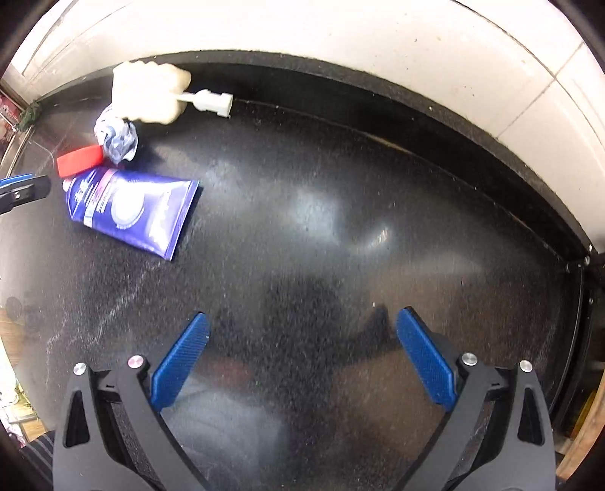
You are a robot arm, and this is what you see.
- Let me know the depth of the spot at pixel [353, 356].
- 12.4cm, roughly.
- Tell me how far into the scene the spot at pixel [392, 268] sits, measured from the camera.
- Depth: 13.4cm.
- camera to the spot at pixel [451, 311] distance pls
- About 12.8cm.
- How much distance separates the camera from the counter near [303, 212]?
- The counter near [303, 212] sits about 14.0cm away.
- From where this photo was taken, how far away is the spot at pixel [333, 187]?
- Around 14.4cm.
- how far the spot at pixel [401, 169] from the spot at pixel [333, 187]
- 5.2cm or so.
